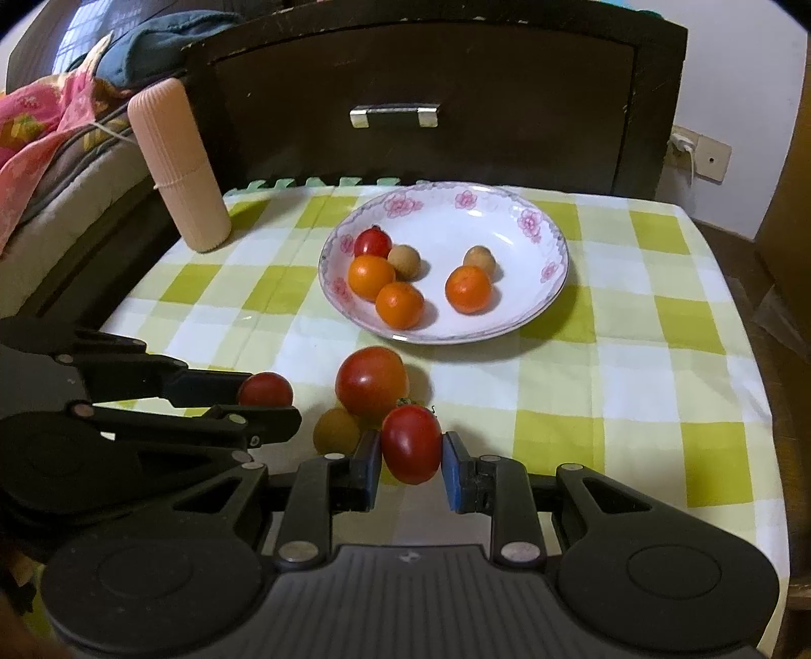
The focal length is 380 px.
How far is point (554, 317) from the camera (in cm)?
26.0
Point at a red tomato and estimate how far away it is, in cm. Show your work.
Position in the image: (412, 433)
Edge pixels: (411, 404), (411, 484)
Size in pixels = 484 - 404 = 80 px
Real size ≈ 3.1 cm
Depth = focal length × real size / size in pixels = 380 × 3.1 / 80 = 14.7 cm
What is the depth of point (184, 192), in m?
0.296
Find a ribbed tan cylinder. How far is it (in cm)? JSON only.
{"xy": [161, 117], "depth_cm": 23.0}
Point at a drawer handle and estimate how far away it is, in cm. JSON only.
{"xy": [393, 113], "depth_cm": 32.1}
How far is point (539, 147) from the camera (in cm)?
32.2
